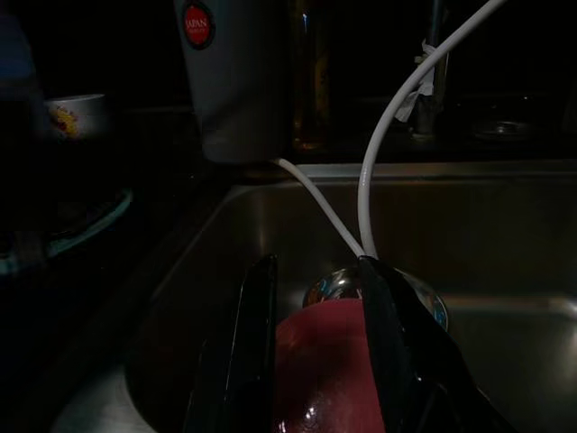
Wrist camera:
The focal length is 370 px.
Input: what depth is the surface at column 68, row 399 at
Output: The camera is 18.6 centimeters from the surface at column 68, row 399.
